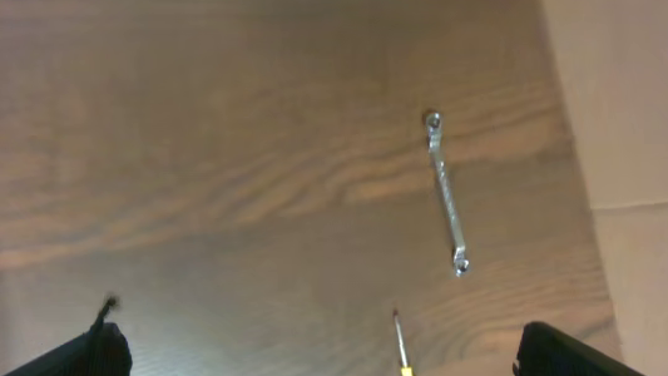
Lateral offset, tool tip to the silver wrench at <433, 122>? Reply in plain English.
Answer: I need to move sideways to line up with the silver wrench at <433, 122>, and the move is 11.5 cm right.
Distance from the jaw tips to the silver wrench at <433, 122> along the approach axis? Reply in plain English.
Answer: The remaining forward travel before the fingers are even with the silver wrench at <433, 122> is 35.0 cm.
